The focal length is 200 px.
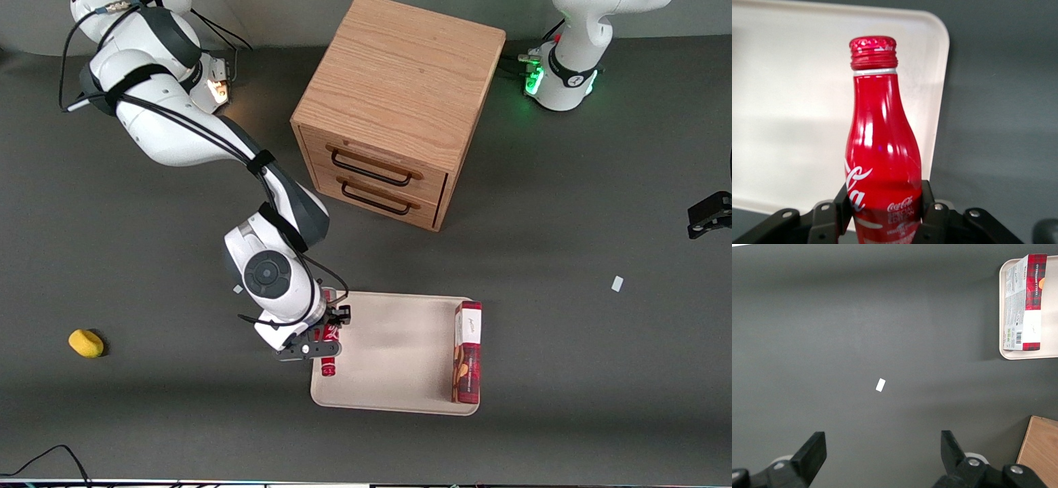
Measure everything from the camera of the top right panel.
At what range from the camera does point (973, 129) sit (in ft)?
0.743

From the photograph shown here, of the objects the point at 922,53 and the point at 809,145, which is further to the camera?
the point at 809,145

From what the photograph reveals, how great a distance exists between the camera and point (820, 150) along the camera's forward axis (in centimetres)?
24.9

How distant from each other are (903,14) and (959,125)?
0.465 feet

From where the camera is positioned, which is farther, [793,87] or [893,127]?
[793,87]

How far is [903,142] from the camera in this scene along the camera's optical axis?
111 millimetres

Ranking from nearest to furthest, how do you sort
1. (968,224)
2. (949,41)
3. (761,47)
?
(968,224)
(949,41)
(761,47)

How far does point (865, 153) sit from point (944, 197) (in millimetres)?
167

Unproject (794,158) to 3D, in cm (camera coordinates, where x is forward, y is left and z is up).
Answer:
(25.5, 13.4, -4.8)

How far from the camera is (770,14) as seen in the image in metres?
0.238

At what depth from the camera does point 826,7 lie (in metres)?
0.230

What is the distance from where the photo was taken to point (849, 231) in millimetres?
257

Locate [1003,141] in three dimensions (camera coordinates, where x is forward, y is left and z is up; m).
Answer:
(0.224, -0.122, -0.023)

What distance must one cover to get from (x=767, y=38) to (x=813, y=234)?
0.257m

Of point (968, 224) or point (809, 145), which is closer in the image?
point (968, 224)

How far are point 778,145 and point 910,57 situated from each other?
0.202m

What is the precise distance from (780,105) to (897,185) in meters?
0.211

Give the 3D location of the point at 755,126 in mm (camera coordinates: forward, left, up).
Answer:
(256, 187, -6)

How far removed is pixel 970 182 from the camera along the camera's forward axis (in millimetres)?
232

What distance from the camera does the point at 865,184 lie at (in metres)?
0.111

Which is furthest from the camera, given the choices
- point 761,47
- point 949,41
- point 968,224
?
point 761,47

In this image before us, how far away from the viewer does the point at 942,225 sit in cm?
8.6

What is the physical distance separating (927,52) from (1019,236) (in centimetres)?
24.4
